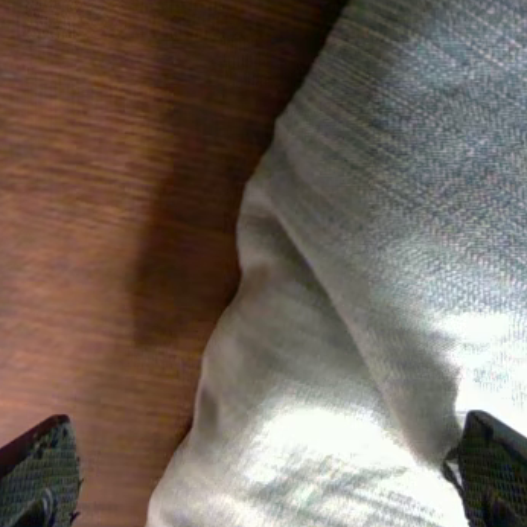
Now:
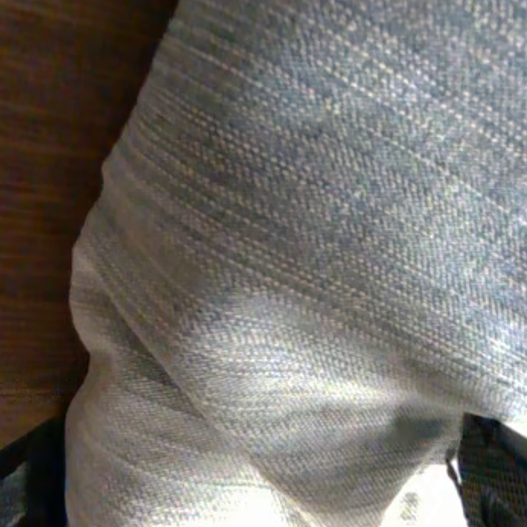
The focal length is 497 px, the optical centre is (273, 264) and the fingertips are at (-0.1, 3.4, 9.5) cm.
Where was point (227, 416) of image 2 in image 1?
[355, 315]
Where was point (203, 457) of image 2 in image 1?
[332, 350]
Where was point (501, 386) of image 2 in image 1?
out of view
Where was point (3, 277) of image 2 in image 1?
[191, 208]
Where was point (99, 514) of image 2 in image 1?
[248, 382]
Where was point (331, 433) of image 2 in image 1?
[434, 357]
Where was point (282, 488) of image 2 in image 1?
[391, 388]
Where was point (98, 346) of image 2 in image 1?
[258, 258]
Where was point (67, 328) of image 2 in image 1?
[228, 253]
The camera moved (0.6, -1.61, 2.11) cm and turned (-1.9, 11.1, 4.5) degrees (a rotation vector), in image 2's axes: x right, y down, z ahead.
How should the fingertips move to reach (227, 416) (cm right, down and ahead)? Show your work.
In image 1: (355, 315)
Lens distortion: small
Without the rotation = (355, 315) rotated by (1.9, -11.1, -4.5) degrees = (261, 295)
Disparity in y = 295 − 416 = -121 px
Pixels from centre = 295 − 264 = 31 px
Depth = (focal length × move down − pixels from centre × move ahead) / disparity = (497 × (-1.61) − 31 × 2.11) / (-121) = (-800.17 − 65.41) / (-121) = -865.58 / (-121) = 7.2 cm
Right of the camera = (x − centre x) × depth / focal length = (227 − 273) × 7.2 / 497 = -0.7 cm
Down from the camera = (y − centre y) × depth / focal length = (416 − 264) × 7.2 / 497 = 2.2 cm
From the fingertips = (right, down, depth) − fingertips = (-0.7, 2.2, 7.2) − (-0.1, 3.4, 9.5) = (-0.6, -1.2, -2.3) cm
Between the fingers? no
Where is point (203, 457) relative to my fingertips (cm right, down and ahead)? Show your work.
In image 1: (332, 350)
Lens distortion: small
Without the rotation = (332, 350) rotated by (1.9, -11.1, -4.5) degrees = (241, 332)
Disparity in y = 332 − 457 = -125 px
Pixels from centre = 332 − 264 = 68 px
Depth = (focal length × move down − pixels from centre × move ahead) / disparity = (497 × (-1.61) − 68 × 2.11) / (-125) = (-800.17 − 143.48) / (-125) = -943.65 / (-125) = 7.5 cm
Right of the camera = (x − centre x) × depth / focal length = (203 − 273) × 7.5 / 497 = -1.1 cm
Down from the camera = (y − centre y) × depth / focal length = (457 − 264) × 7.5 / 497 = 2.9 cm
From the fingertips = (right, down, depth) − fingertips = (-1.1, 2.9, 7.5) − (-0.1, 3.4, 9.5) = (-1.0, -0.5, -2.0) cm
Between the fingers? maybe
